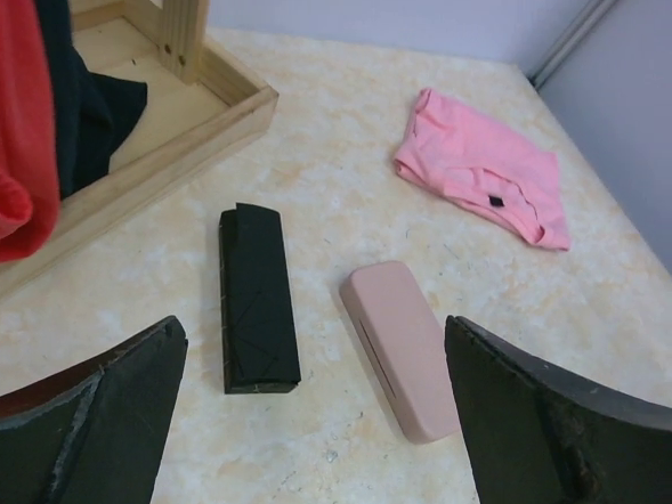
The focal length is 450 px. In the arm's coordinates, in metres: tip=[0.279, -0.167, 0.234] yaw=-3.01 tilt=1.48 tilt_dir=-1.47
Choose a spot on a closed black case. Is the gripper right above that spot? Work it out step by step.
Closed black case: pixel (256, 295)
Going straight down, the gripper lands at: (222, 461)
Offset right in the image ≈ 0.005 m
Offset up in the image ≈ 0.116 m
Image right, in the arm's axes = (cos(yaw), sin(yaw)) = (cos(-3.01), sin(-3.01)) = (-0.991, -0.131)
Image up, in the arm's axes = (-sin(yaw), cos(yaw)) = (0.131, -0.991)
Move = offset right × image right + offset up × image up = 0.005 × (-0.991, -0.131) + 0.116 × (0.131, -0.991) = (0.010, -0.116) m
Goal = tip + move = (0.279, -0.167) + (0.010, -0.116) = (0.289, -0.283) m
Distance to move = √(0.010² + (-0.116)²) = 0.116 m
Lined up (within 0.02 m)? 0.116 ≥ 0.02, so no
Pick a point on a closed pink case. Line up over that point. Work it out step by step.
Closed pink case: pixel (403, 348)
Going straight down, the gripper lands at: (222, 461)
Offset right in the image ≈ 0.140 m
Offset up in the image ≈ 0.096 m
Image right, in the arm's axes = (cos(yaw), sin(yaw)) = (cos(-3.01), sin(-3.01)) = (-0.991, -0.131)
Image up, in the arm's axes = (-sin(yaw), cos(yaw)) = (0.131, -0.991)
Move = offset right × image right + offset up × image up = 0.140 × (-0.991, -0.131) + 0.096 × (0.131, -0.991) = (-0.126, -0.113) m
Goal = tip + move = (0.279, -0.167) + (-0.126, -0.113) = (0.153, -0.280) m
Distance to move = √((-0.126)² + (-0.113)²) = 0.169 m
Lined up before moving (within 0.02 m)? 0.169 ≥ 0.02, so no
